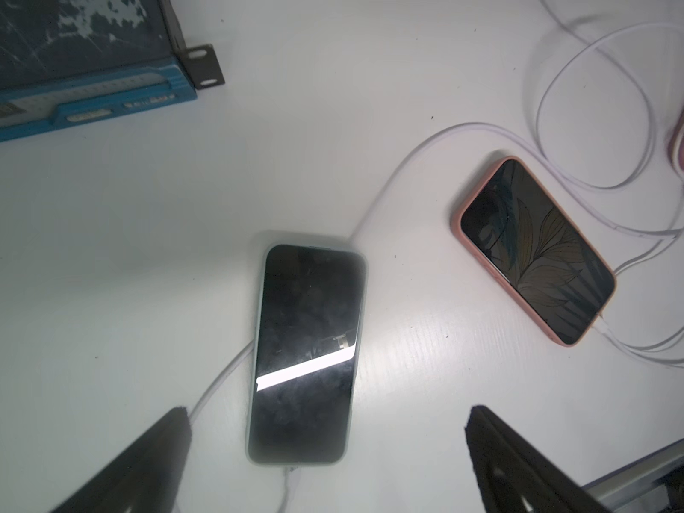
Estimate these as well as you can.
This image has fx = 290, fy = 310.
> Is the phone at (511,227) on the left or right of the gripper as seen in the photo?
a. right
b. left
a
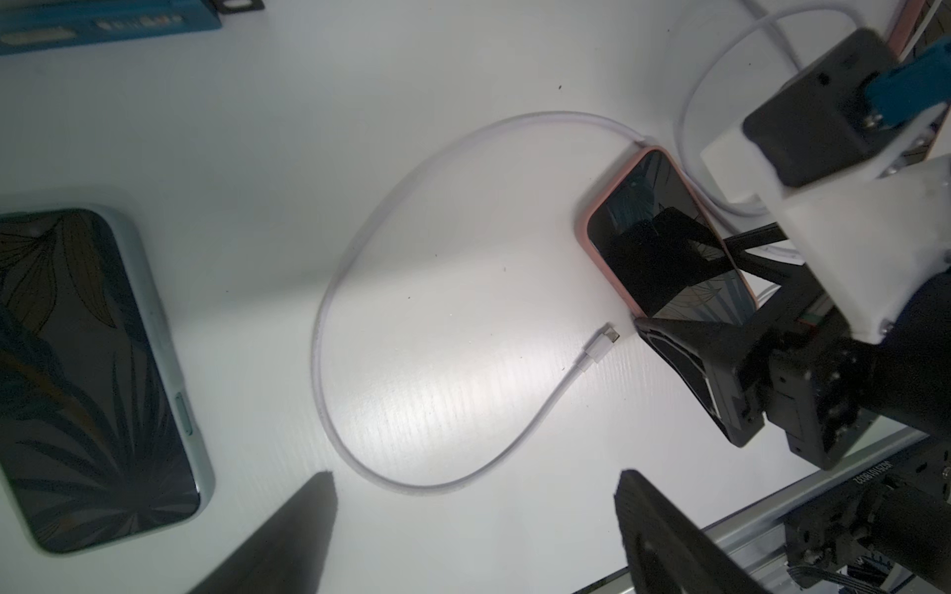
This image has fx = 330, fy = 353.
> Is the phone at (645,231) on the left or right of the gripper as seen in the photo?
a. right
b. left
a
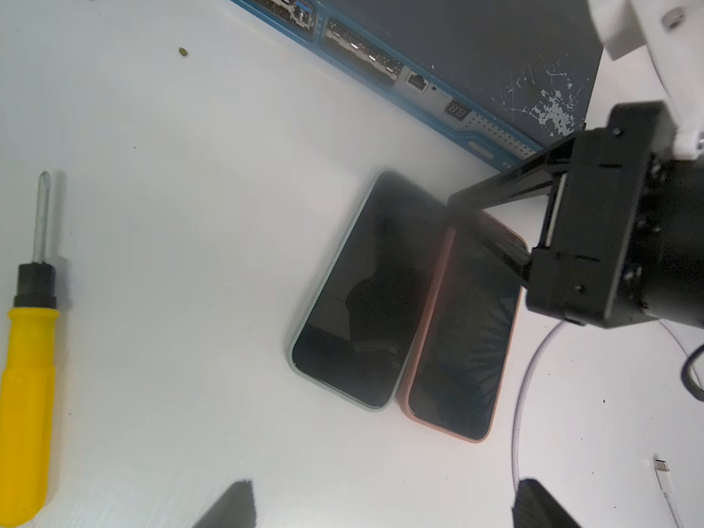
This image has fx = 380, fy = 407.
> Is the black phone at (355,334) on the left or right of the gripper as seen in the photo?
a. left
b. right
a
